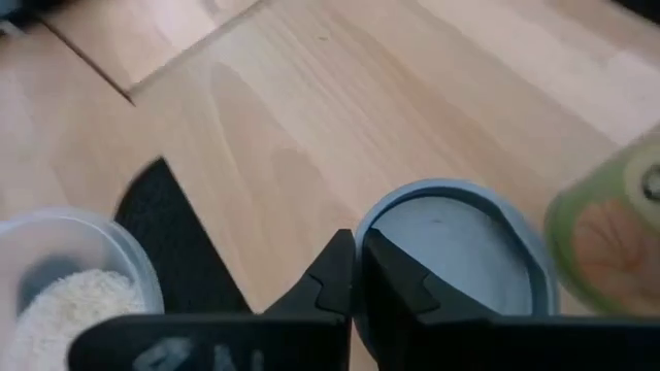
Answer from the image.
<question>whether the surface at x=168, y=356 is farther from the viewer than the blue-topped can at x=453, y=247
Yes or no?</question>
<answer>no</answer>
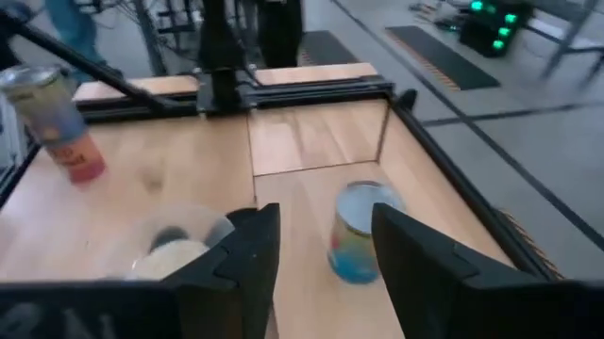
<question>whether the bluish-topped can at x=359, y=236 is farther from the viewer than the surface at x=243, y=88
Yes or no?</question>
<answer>no</answer>
